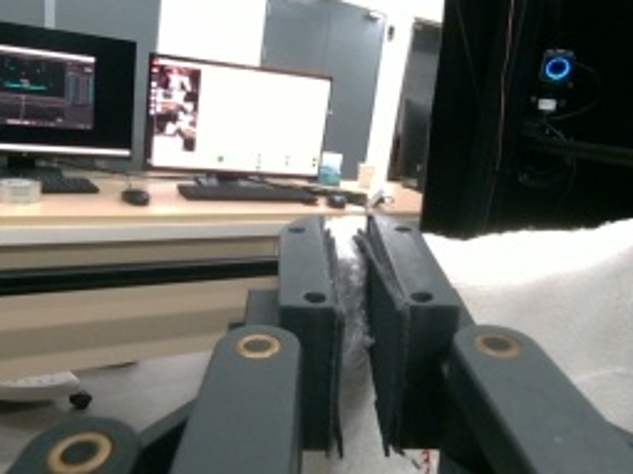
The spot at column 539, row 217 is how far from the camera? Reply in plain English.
Seen from the camera, the spot at column 539, row 217 lies at a depth of 4.9 ft.
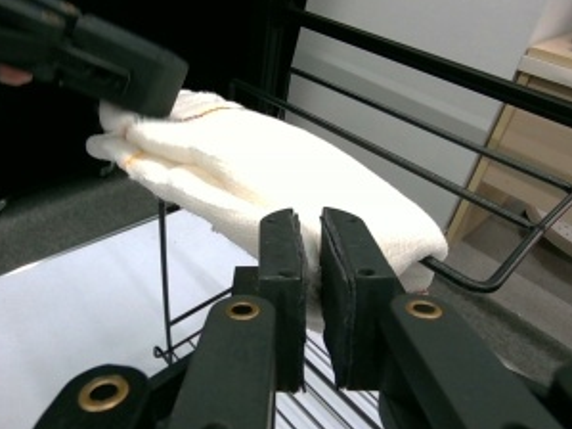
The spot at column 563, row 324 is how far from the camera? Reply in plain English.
Seen from the camera, the spot at column 563, row 324 lies at a depth of 4.4 ft.
